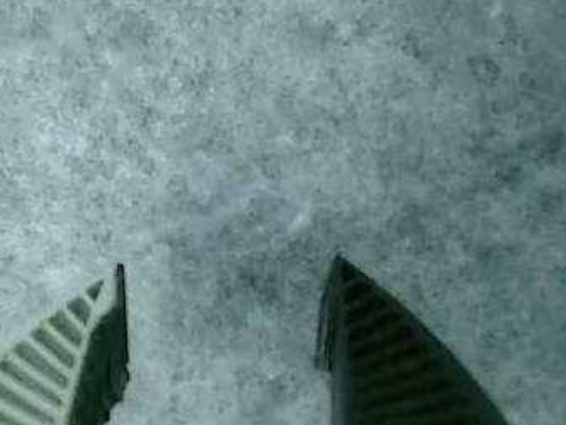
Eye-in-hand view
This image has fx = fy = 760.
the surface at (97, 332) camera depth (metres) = 0.104
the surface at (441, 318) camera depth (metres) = 0.136
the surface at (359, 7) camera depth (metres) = 0.125
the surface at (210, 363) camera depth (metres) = 0.135
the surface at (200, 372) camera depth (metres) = 0.135
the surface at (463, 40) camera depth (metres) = 0.127
